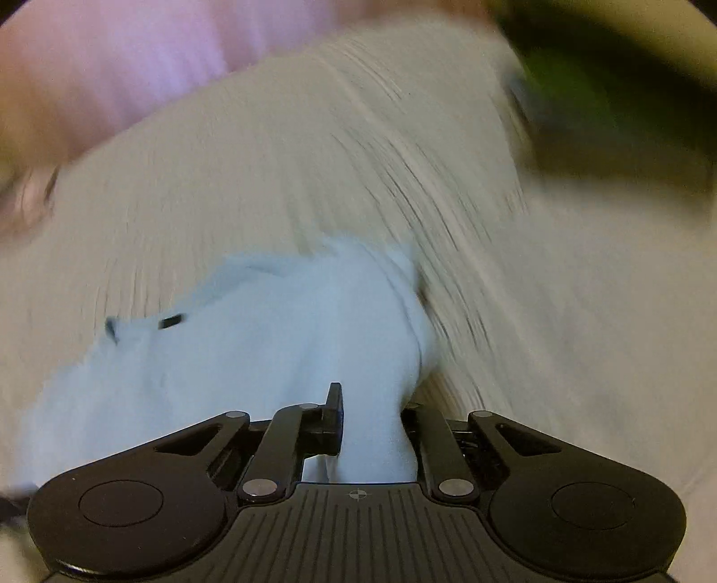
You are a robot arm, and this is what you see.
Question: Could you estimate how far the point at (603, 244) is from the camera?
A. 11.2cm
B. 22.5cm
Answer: B.

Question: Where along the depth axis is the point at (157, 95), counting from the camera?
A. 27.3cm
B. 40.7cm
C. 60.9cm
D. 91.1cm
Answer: D.

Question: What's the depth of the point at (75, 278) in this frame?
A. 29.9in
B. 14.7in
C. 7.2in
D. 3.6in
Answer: B.

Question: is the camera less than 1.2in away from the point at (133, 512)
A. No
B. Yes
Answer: A.

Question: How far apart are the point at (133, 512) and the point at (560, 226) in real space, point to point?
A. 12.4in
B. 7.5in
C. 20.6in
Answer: A.

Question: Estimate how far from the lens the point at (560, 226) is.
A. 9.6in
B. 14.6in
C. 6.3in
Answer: A.

